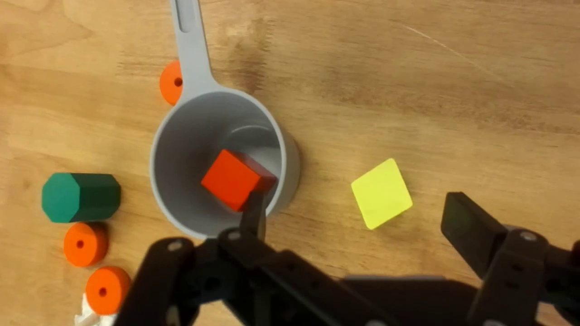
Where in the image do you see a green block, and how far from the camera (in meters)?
(81,197), 0.240 meters

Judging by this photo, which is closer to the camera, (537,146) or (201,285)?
(201,285)

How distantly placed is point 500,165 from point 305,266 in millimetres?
167

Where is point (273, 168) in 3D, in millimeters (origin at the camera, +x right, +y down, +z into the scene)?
(-13, 3, 236)

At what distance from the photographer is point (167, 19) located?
274 millimetres

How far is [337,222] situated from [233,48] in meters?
0.153

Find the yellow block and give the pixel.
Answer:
(382, 194)

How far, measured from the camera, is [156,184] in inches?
7.74

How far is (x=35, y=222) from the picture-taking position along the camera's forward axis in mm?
300

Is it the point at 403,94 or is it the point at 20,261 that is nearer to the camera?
the point at 403,94

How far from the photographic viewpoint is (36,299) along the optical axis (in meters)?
0.294

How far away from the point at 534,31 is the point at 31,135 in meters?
0.404

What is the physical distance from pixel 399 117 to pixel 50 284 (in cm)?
32.1

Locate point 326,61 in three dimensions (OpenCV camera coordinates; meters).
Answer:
(0.025, -0.073, 0.235)

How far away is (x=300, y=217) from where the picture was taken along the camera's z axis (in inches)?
9.15

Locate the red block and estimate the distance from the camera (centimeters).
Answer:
(230, 180), 21.0 centimeters

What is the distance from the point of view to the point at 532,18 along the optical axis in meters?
0.201

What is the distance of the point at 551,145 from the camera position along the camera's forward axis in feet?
0.639

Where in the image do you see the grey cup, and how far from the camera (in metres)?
[291,170], 0.194 metres

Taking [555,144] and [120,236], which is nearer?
[555,144]

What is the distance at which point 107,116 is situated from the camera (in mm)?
284
